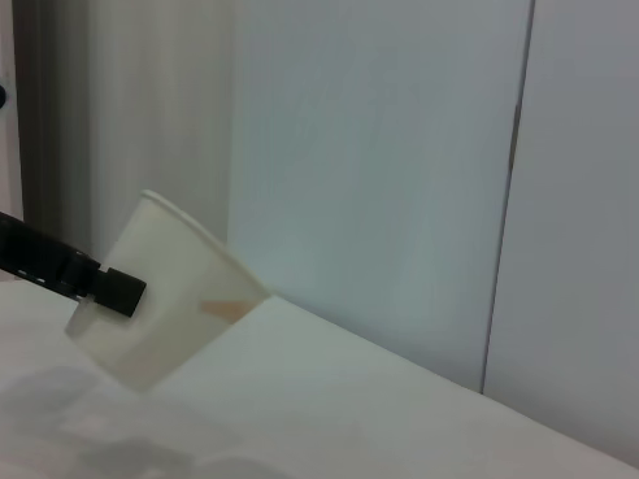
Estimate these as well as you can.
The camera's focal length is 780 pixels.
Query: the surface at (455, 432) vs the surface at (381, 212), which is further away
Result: The surface at (381, 212)
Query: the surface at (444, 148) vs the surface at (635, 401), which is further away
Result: The surface at (444, 148)
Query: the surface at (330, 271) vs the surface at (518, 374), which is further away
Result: The surface at (330, 271)
